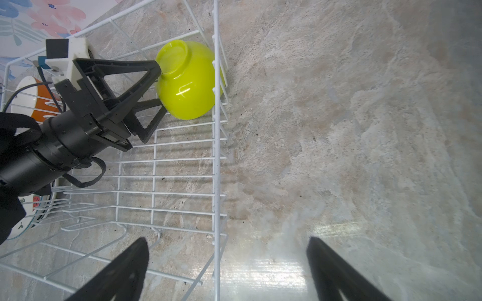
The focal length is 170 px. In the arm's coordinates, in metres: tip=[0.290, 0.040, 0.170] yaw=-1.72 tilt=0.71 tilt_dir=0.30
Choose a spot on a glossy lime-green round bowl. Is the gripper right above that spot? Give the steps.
Glossy lime-green round bowl: at (184, 85)
Where the gripper would land: (265, 206)
Offset right in the picture ≈ -0.086 m
Offset up in the picture ≈ 0.149 m
Picture right, in the arm's axes = (cos(yaw), sin(yaw)) = (cos(-1.72), sin(-1.72)) = (-0.149, -0.989)
Picture up, in the arm's axes = (-sin(yaw), cos(yaw)) = (0.989, -0.149)
Move = offset right · picture right + offset up · picture up = -0.086 · (-0.149, -0.989) + 0.149 · (0.989, -0.149) = (0.160, 0.063) m
New position = tip + move = (0.290, 0.040) + (0.160, 0.063) = (0.450, 0.103) m
Distance to move = √(0.160² + 0.063²) = 0.172 m
Lined up (within 0.02 m)? 0.172 ≥ 0.02, so no
